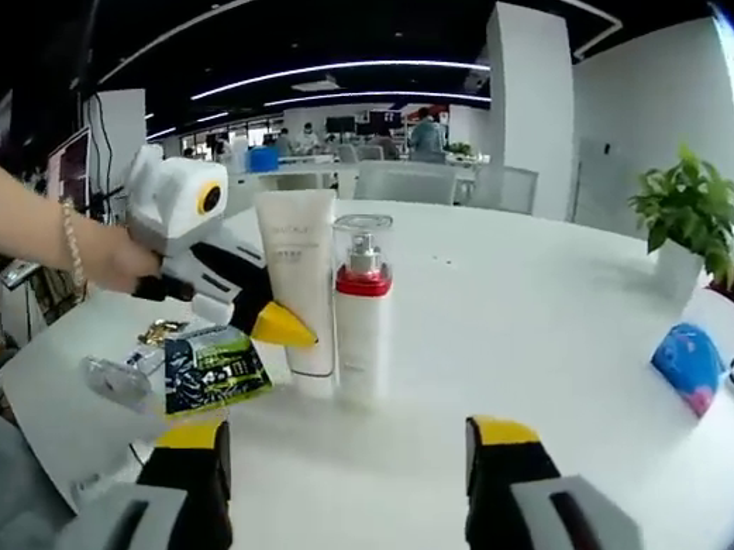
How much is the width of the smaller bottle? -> It measures about 4 cm.
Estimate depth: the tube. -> The camera is 20 cm from the tube.
